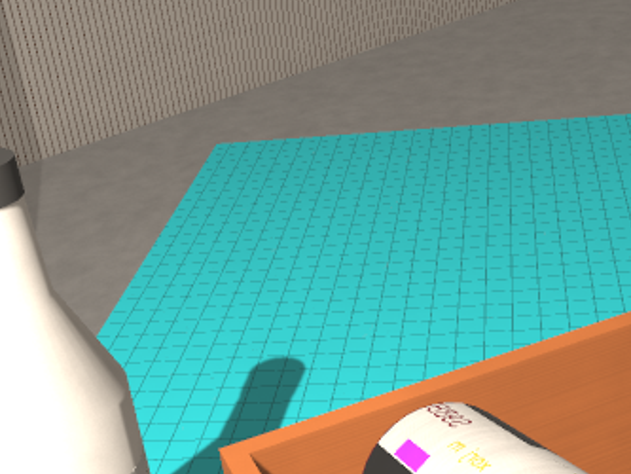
how much behind the bottle near (61, 467) is point (156, 450)
approximately 30.8cm

How far from the camera would you say point (525, 419) is?
approximately 53.8cm

Is it point (152, 273) or point (484, 364) that's closer to the camera?
point (484, 364)

Camera distance of point (143, 412)?
approximately 85.1cm

Camera-to-point (160, 374) range?
approximately 89.8cm

Along the viewing direction, how far away is point (580, 418)?
approximately 55.0cm

How far is point (160, 374) located from the bottle near (61, 467)?
approximately 40.3cm

